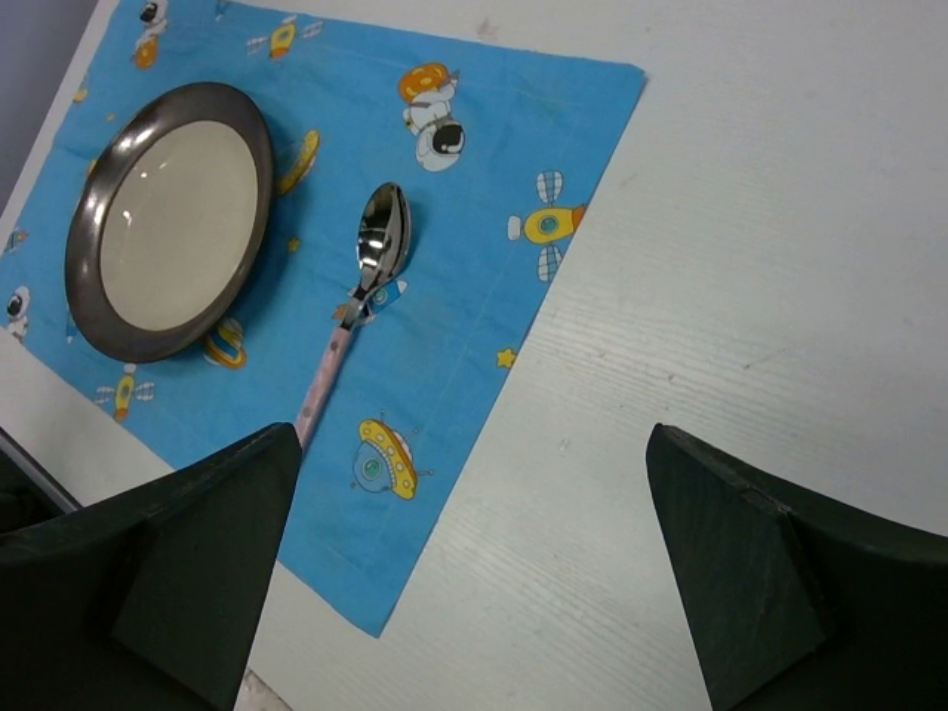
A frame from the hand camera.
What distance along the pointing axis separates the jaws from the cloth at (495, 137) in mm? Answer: approximately 255 millimetres
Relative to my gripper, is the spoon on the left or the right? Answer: left
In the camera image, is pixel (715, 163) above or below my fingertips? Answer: above
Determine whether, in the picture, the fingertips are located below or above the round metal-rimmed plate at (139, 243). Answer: below
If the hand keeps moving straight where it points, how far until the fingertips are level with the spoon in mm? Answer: approximately 212 millimetres
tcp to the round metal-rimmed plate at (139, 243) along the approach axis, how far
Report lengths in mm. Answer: approximately 290 millimetres
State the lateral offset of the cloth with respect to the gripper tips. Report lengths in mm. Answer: 15 millimetres right
